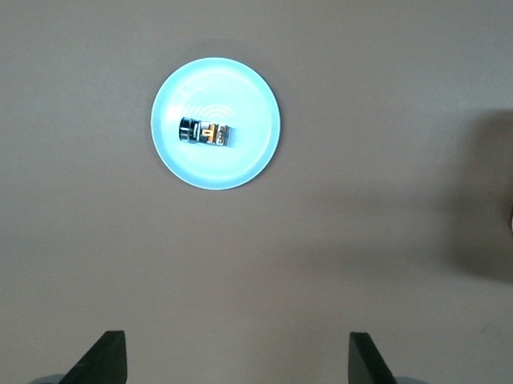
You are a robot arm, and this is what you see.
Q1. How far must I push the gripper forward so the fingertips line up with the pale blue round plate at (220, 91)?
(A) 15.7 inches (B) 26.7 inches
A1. A

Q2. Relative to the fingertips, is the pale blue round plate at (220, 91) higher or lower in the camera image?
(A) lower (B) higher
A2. B

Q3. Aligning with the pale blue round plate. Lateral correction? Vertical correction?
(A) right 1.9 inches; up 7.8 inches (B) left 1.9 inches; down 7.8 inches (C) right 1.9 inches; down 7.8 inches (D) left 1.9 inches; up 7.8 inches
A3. D

